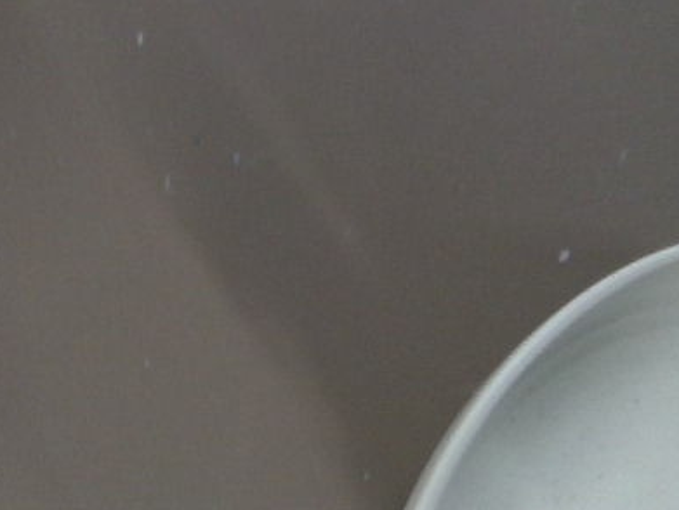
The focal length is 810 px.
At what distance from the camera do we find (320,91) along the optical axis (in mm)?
292

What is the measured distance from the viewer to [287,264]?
27.9 cm

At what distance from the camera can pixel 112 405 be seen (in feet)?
0.85

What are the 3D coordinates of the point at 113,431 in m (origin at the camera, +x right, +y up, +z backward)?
(-0.073, -0.057, -0.257)

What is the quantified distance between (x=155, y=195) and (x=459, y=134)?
11.2 centimetres

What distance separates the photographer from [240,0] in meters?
0.29

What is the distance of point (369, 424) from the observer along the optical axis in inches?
10.86

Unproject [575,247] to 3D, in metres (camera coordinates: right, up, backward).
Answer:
(0.087, 0.003, -0.304)

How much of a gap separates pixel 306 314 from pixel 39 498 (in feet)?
0.35

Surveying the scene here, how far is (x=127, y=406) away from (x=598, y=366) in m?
0.15

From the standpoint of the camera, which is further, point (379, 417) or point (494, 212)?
point (494, 212)

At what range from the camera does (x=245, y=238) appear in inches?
10.90

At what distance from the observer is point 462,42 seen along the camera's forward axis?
30.7 cm

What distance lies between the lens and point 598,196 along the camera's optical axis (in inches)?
12.17

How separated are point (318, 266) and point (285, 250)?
0.01 metres

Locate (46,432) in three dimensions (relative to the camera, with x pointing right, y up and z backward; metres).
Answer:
(-0.094, -0.057, -0.252)

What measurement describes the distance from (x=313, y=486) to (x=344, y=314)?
60 millimetres

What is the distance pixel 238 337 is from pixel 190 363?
0.02 metres

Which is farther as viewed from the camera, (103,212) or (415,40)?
(415,40)

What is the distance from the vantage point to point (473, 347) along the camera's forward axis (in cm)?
28.9

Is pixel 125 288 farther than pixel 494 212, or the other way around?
pixel 494 212
